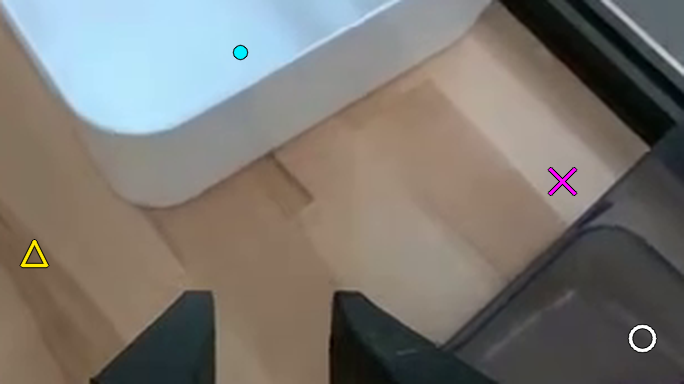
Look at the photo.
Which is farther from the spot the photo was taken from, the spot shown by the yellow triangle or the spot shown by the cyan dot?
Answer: spot shown by the cyan dot
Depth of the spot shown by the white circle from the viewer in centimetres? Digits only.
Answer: 28.6
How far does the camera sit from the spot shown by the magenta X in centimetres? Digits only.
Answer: 30.7
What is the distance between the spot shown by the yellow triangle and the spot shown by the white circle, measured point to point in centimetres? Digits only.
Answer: 22.7
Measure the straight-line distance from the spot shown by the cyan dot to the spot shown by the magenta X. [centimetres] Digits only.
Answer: 13.9
